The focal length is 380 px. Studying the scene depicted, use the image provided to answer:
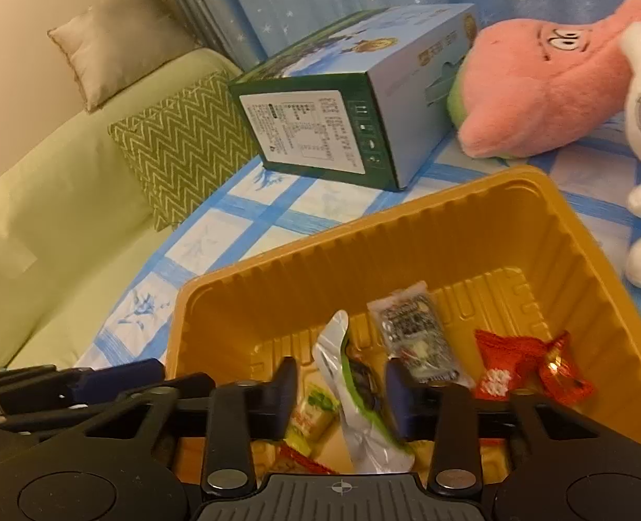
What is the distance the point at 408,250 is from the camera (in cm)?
25.5

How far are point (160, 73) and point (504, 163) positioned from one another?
1153 mm

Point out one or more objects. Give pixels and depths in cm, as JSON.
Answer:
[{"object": "silver-and-green packet", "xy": [342, 356], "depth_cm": 23.6}, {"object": "golden plastic tray", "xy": [447, 195], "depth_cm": 23.9}, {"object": "dark packet", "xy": [410, 325], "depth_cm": 23.8}]

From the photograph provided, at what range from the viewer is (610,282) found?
15.7 centimetres

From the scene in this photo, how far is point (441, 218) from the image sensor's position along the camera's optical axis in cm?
24.1

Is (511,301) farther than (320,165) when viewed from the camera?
No

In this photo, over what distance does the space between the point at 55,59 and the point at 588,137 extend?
153.9 cm

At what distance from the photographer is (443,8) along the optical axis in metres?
0.412

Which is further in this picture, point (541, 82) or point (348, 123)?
point (348, 123)

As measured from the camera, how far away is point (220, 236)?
43.0cm

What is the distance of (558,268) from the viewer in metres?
0.201

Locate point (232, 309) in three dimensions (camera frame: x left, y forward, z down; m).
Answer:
(0.066, 0.287, 0.037)

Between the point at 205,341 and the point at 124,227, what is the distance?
1.087 metres

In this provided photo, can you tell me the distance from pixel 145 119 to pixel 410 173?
953 millimetres

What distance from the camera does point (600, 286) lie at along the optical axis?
159 millimetres

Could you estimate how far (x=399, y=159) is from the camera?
0.354m

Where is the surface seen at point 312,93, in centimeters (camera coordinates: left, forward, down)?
(0.9, 34.4, -15.7)

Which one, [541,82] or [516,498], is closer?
[516,498]
